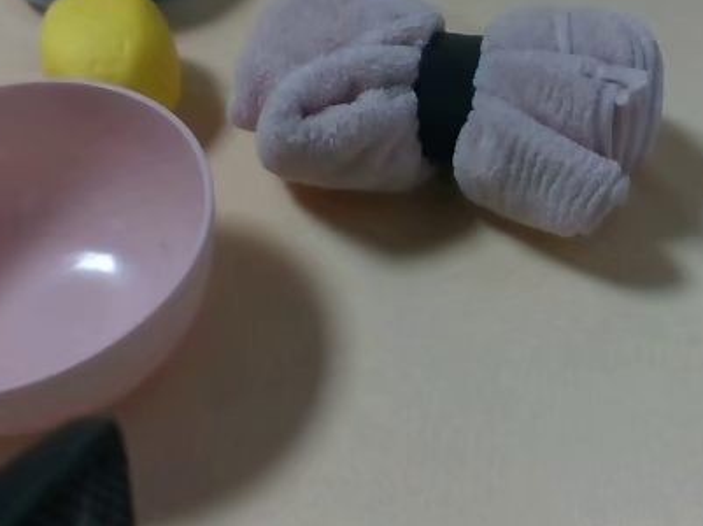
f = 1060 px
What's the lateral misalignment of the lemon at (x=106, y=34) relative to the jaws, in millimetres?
Estimate: 171 mm left.
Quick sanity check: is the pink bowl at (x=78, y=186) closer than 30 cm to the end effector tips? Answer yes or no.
No.
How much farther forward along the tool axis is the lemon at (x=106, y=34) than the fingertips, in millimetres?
Looks like 380 mm.
